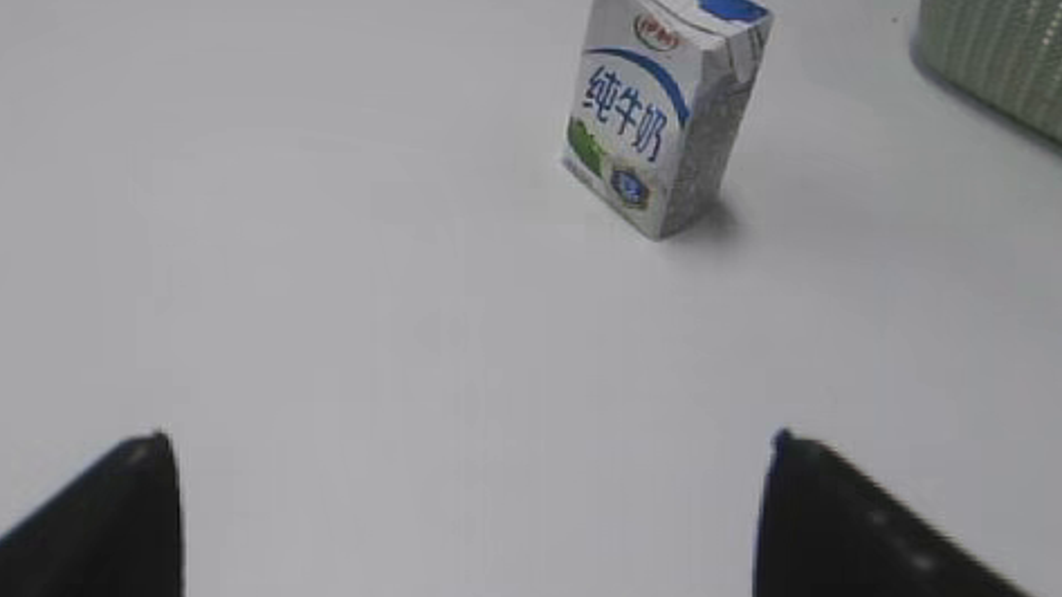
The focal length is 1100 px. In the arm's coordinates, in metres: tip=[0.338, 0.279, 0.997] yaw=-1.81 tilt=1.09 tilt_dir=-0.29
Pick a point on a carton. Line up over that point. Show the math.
Carton: pixel (674, 41)
Where the gripper would land: below the image
Error right in the image ≈ 0.097 m
Error up in the image ≈ 0.282 m
Image right, in the arm's axes = (cos(yaw), sin(yaw)) = (cos(-1.81), sin(-1.81)) = (-0.237, -0.972)
Image up, in the arm's axes = (-sin(yaw), cos(yaw)) = (0.972, -0.237)
Move = error right · image right + error up · image up = 0.097 · (-0.237, -0.972) + 0.282 · (0.972, -0.237) = (0.251, -0.161) m
Goal = tip + move = (0.338, 0.279) + (0.251, -0.161) = (0.589, 0.118) m
Distance to move = √(0.251² + (-0.161)²) = 0.298 m
Lined up before the move (within 0.02 m)? 0.298 ≥ 0.02, so no
